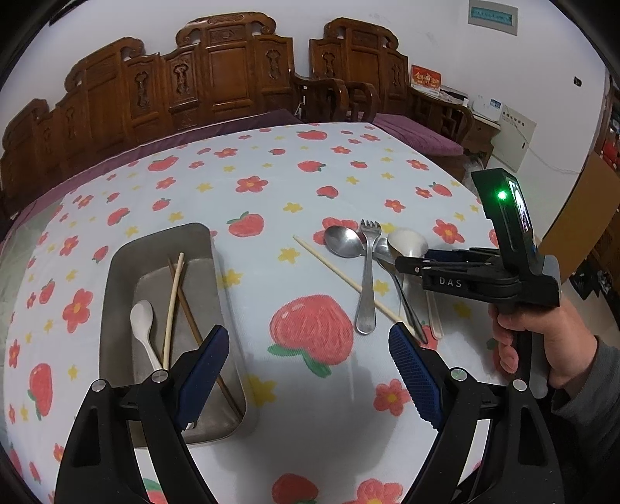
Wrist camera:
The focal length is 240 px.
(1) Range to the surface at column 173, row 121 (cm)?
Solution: 90.0cm.
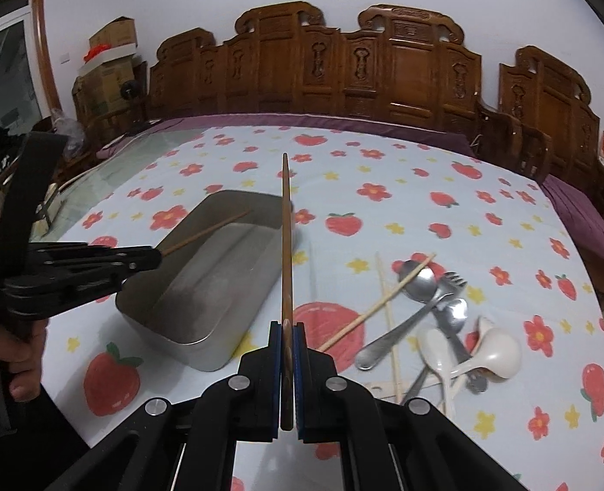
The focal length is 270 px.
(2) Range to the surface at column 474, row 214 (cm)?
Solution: 38.0cm.
